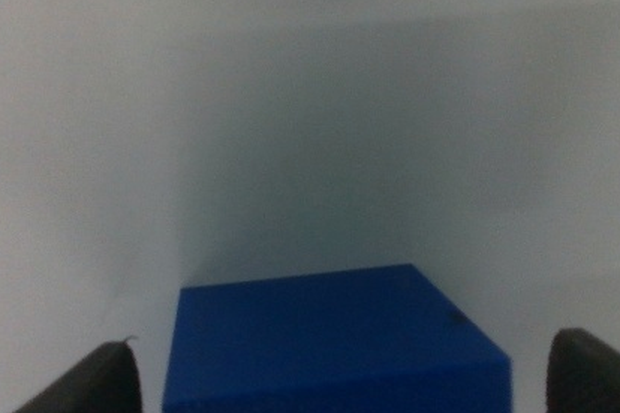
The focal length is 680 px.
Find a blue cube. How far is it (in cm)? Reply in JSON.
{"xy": [340, 379], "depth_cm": 10.1}
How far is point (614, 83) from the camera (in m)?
0.14
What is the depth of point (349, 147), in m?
0.14
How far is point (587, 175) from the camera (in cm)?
14.6
